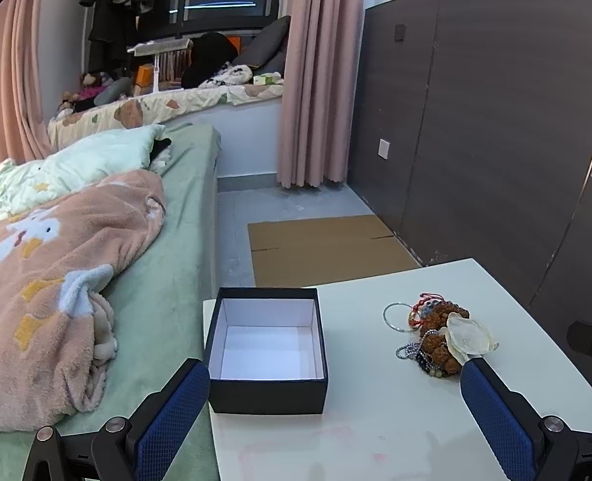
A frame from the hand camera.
the point at 414,323 distance from lens ... 334 mm
point-to-point distance the point at 414,323–the point at 403,151 ... 1103 mm
real distance the point at 122,321 to the point at 287,170 ... 1454 mm
